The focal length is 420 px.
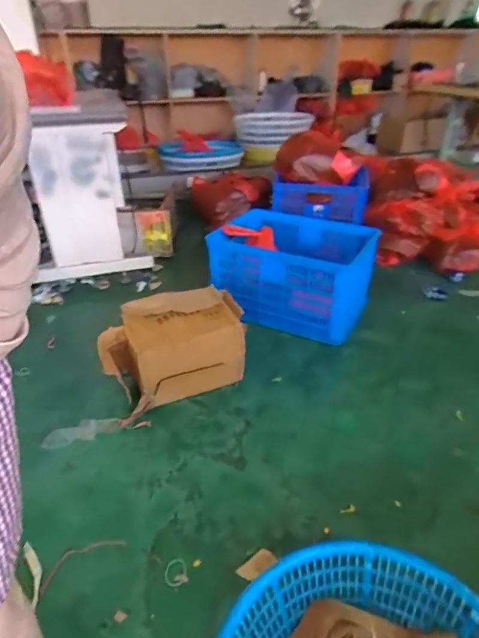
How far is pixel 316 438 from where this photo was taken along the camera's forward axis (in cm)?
126.4

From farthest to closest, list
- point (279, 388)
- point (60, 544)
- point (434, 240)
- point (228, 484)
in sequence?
point (434, 240)
point (279, 388)
point (228, 484)
point (60, 544)

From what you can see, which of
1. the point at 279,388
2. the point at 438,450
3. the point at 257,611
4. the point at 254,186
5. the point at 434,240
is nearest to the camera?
the point at 257,611

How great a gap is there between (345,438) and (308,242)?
95.9 centimetres

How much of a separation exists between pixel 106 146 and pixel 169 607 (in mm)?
1574

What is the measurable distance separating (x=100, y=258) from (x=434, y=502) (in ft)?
5.516

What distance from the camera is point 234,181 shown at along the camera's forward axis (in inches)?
101.00

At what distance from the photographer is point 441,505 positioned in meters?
1.071

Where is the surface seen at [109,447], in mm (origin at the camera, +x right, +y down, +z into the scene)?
(-366, 362, 1197)

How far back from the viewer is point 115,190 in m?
1.820

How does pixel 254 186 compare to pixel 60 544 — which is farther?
pixel 254 186

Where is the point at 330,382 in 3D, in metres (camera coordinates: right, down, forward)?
(0.317, 0.221, 1.471)

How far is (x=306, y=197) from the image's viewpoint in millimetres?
2152

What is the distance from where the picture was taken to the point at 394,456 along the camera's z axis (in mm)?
1204

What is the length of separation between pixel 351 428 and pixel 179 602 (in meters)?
0.690

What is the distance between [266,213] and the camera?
1.956 m

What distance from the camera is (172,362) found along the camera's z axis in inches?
50.51

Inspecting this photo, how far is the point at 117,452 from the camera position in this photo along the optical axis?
1.187 metres

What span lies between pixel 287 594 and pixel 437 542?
1.399 feet

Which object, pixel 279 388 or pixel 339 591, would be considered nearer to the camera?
pixel 339 591

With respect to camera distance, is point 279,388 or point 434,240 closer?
point 279,388

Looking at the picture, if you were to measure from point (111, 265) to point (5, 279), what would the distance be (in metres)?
1.743

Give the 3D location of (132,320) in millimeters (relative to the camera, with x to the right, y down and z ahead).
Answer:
(-329, 5, 1308)
